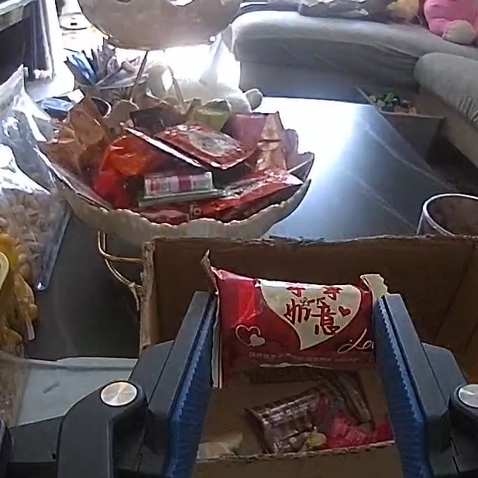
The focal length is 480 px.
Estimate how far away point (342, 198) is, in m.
0.674
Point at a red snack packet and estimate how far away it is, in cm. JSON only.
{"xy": [269, 321], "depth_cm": 11.0}
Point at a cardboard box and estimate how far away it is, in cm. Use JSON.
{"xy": [467, 303], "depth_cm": 33.3}
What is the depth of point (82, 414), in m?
0.067
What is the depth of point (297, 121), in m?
0.920
